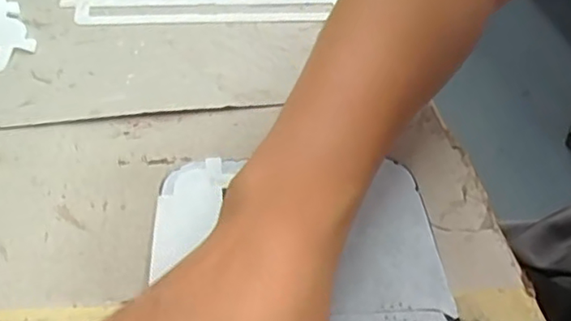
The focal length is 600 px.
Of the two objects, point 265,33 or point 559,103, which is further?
point 559,103

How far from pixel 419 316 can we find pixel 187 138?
149 mm

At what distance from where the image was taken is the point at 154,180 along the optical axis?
30.1cm

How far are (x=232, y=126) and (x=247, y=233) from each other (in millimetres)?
123

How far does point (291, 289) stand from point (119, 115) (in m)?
0.168

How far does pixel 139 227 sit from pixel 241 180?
0.069 metres

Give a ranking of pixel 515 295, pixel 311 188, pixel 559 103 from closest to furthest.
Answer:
1. pixel 311 188
2. pixel 515 295
3. pixel 559 103

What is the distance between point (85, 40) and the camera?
1.186 ft

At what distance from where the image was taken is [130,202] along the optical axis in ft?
0.953

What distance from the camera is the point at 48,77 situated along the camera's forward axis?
33.9 centimetres

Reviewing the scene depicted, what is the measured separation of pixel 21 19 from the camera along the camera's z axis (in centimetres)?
36.6

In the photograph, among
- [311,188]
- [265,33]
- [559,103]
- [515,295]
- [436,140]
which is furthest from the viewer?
[559,103]

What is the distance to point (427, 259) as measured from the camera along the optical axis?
11.02 inches

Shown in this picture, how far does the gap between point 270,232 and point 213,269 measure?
0.024 m

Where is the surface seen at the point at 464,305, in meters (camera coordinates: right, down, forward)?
(0.079, 0.064, 0.267)

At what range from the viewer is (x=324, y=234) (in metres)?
0.215

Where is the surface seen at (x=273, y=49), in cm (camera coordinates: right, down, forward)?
(-0.7, -7.0, 37.5)

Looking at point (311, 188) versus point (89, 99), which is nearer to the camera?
point (311, 188)

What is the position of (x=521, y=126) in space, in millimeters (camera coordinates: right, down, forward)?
(534, -76, 1361)

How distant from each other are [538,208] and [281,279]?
1.331m

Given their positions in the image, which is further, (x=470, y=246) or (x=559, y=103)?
(x=559, y=103)

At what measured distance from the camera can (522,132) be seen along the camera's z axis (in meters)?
1.369

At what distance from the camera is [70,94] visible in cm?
33.1
